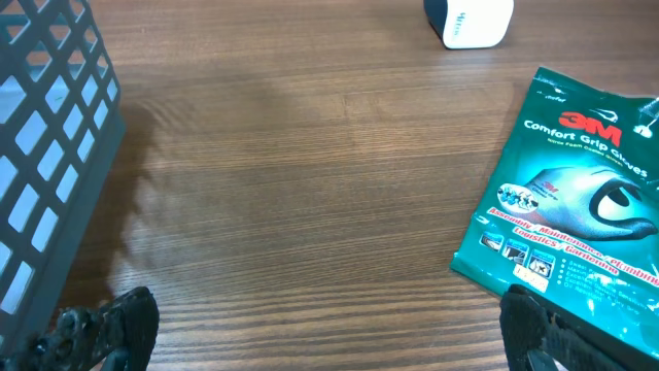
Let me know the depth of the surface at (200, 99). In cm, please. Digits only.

36.6

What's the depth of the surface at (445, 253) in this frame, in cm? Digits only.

25.7

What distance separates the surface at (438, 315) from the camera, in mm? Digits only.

227

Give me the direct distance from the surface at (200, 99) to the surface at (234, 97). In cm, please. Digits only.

3.7

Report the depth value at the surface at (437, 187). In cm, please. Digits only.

29.8

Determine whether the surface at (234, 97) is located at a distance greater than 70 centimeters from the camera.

no

